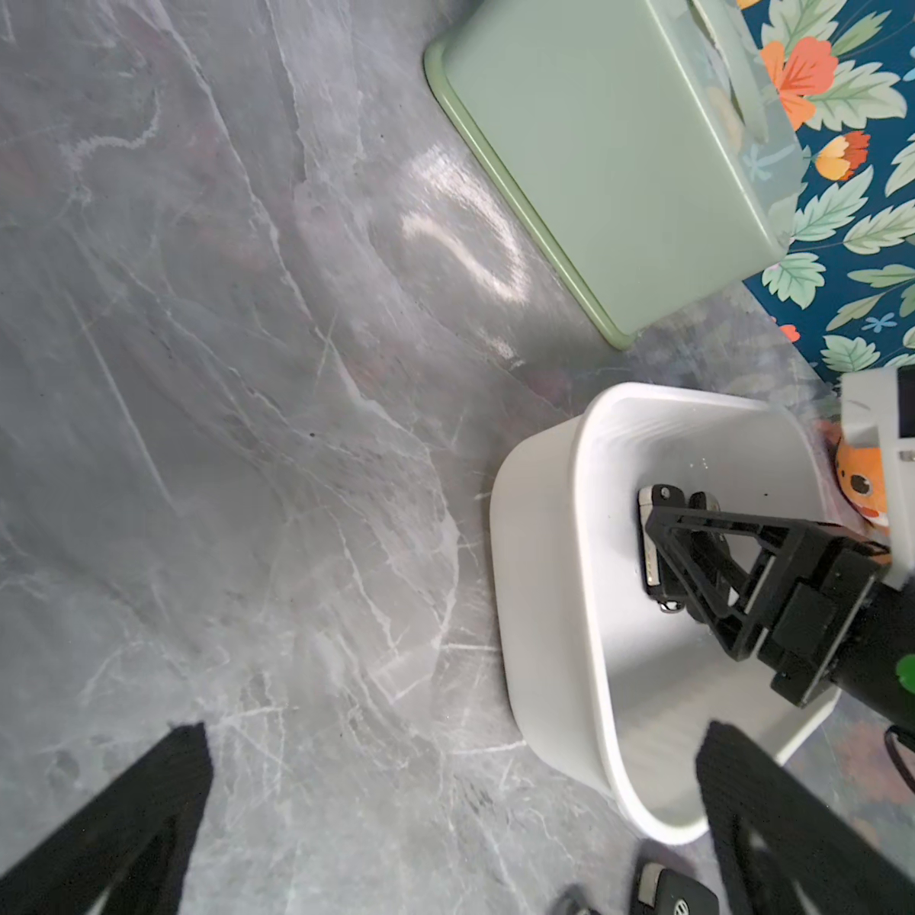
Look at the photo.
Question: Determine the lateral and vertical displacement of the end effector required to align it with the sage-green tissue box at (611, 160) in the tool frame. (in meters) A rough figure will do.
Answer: right by 0.07, up by 0.10

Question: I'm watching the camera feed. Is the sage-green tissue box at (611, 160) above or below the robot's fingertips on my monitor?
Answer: above

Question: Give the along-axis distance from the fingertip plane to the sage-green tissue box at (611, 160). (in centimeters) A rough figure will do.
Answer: 22

